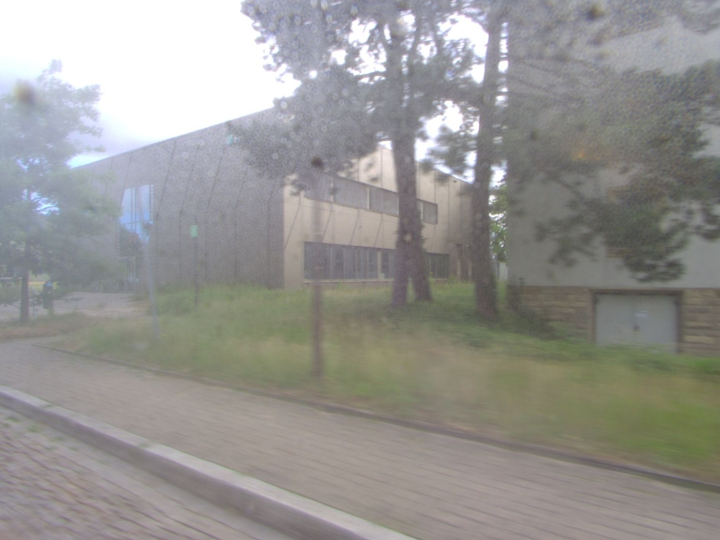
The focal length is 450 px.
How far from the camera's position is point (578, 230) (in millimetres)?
9530

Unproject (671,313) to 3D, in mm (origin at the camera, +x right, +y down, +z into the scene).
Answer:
(9952, 1325, 14259)

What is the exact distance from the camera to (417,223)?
1603 centimetres

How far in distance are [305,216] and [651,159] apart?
1872cm

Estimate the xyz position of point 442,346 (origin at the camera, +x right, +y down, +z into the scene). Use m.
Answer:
(1.40, 1.25, 7.62)

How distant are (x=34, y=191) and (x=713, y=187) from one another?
1623 centimetres

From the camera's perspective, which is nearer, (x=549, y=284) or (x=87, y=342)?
(x=87, y=342)

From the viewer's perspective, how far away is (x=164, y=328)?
8360 millimetres

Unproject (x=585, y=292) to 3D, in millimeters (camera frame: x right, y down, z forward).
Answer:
(7752, 740, 15401)

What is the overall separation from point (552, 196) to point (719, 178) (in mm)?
7039

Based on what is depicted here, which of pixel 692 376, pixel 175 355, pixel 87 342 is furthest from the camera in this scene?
pixel 87 342

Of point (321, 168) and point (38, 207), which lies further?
point (38, 207)

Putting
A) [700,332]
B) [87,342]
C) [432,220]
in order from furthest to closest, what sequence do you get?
[432,220]
[700,332]
[87,342]

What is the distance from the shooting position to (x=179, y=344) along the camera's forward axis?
7758mm

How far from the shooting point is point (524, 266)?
16630 mm

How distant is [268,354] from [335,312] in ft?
24.4

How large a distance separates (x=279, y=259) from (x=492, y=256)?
1345cm

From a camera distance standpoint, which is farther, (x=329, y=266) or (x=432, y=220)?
(x=329, y=266)

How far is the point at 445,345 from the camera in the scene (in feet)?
25.0

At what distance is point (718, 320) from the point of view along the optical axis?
43.5ft

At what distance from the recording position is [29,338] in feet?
34.7

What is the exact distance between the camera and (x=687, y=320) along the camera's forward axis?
13.7m

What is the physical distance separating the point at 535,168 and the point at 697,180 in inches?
186
